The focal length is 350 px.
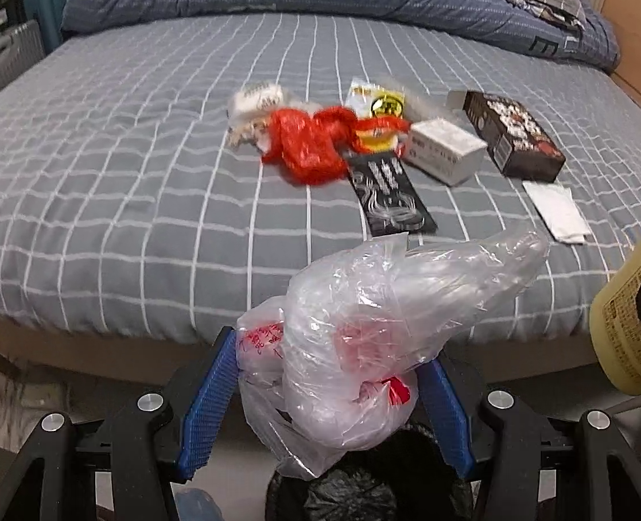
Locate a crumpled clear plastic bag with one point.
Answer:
[373,337]

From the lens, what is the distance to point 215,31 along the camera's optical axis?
731 mm

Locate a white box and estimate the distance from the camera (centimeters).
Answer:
(447, 148), 33.1 centimeters

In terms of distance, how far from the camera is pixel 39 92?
1.654 feet

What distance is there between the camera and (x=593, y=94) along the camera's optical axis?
73.9 cm

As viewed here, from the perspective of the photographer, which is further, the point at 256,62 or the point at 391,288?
the point at 256,62

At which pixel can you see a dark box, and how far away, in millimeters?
(516, 132), 377 millimeters

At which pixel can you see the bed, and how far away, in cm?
(97, 194), 31.5 cm

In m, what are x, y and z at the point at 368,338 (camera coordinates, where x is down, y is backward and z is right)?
(0.020, -0.089, 0.012)

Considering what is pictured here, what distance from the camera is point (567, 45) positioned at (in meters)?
0.829

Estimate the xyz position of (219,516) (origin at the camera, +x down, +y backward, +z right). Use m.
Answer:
(0.489, -0.523, -0.192)

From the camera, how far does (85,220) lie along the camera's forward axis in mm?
295

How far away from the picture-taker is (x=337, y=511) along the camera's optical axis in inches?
21.90

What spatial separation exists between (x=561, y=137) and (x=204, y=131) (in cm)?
57.4

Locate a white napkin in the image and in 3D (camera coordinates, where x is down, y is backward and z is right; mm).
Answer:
(556,211), at (-55, -344, 277)

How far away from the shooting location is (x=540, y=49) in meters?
0.852

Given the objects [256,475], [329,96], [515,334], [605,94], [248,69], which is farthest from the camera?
[605,94]

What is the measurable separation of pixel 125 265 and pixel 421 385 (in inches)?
10.74

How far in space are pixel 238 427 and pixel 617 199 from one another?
0.806m

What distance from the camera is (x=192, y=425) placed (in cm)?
7.0

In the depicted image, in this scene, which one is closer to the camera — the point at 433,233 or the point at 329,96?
the point at 433,233

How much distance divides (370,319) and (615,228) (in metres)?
0.472

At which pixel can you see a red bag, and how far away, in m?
[309,142], 0.322 m
